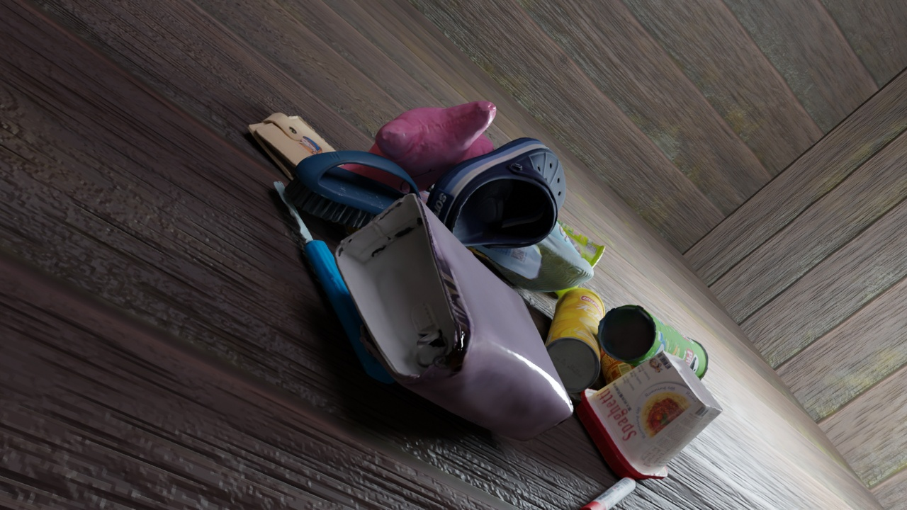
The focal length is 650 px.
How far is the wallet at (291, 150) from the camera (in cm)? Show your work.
Edges: (248, 125), (293, 178)
True span parallel to the image plane ≈ 7.3 cm
Apparent span = √((293 − 248)² + (178 − 125)²) = 70 px
Distance = focal length × true span ÷ apparent span = 650 × 7.3 ÷ 70 = 67.8 cm
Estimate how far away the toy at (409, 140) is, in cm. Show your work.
Edges: (368, 178), (494, 104)
True span parallel to the image plane ≈ 15.4 cm
Apparent span = √((494 − 368)² + (178 − 104)²) = 146 px
Distance = focal length × true span ÷ apparent span = 650 × 15.4 ÷ 146 = 68.6 cm
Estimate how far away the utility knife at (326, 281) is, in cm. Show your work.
Edges: (281, 182), (385, 382)
True span parallel to the image plane ≈ 19.2 cm
Apparent span = √((385 − 281)² + (382 − 182)²) = 225 px
Distance = focal length × true span ÷ apparent span = 650 × 19.2 ÷ 225 = 55.5 cm
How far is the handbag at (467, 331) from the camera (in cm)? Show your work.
Edges: (355, 232), (551, 428)
True span parallel to the image plane ≈ 22.3 cm
Apparent span = √((551 − 355)² + (428 − 232)²) = 277 px
Distance = focal length × true span ÷ apparent span = 650 × 22.3 ÷ 277 = 52.3 cm
